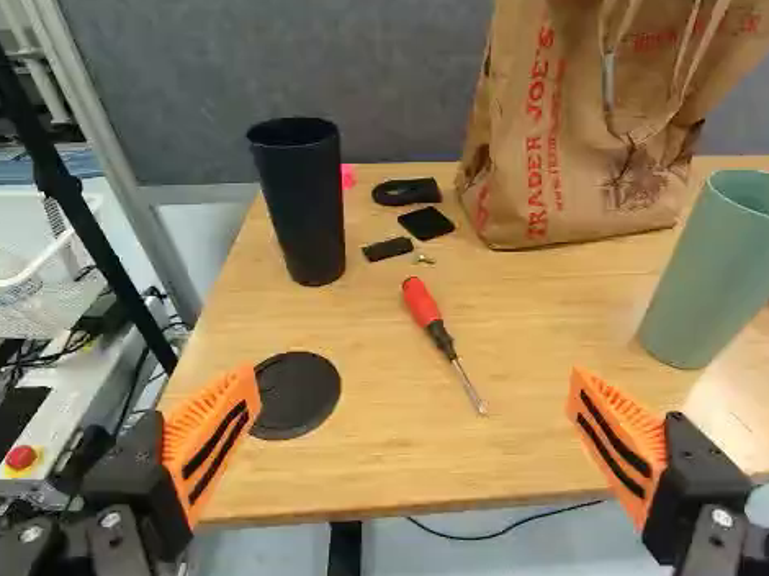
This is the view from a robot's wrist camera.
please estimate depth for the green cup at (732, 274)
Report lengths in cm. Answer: 29.7 centimetres
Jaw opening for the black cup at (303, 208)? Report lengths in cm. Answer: 7.6 centimetres
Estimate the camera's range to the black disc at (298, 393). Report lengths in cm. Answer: 34.8 centimetres
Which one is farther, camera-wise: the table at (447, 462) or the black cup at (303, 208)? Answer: The black cup
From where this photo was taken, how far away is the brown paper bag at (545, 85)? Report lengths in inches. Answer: 17.3 inches
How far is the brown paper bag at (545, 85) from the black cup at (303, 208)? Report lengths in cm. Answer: 30.4 centimetres
